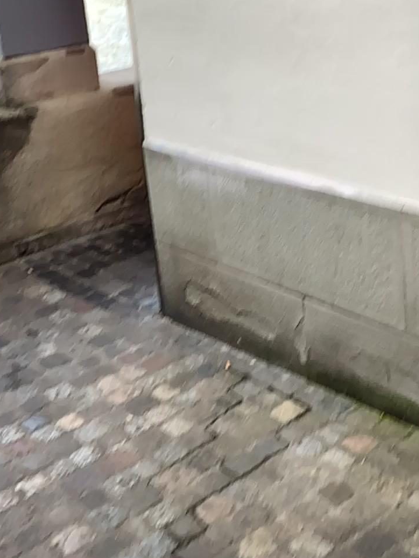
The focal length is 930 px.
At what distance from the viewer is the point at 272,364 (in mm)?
3170

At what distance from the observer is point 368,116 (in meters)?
2.52

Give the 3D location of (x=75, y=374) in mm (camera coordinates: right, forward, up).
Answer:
(-465, 3290, -329)

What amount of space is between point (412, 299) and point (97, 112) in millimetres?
2347

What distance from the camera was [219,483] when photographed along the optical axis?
2.57 m

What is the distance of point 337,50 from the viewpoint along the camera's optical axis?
253 centimetres

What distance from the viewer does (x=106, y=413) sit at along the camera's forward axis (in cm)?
301

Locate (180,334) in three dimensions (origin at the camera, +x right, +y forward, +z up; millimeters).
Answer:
(-107, 3497, -207)

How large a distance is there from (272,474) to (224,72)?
1267 mm

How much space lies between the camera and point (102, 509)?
2.54m

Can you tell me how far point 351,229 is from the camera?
2693 millimetres

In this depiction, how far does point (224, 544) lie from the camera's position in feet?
7.69

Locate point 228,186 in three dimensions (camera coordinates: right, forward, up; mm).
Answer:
(64, 3085, 310)

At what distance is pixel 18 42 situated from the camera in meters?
4.27
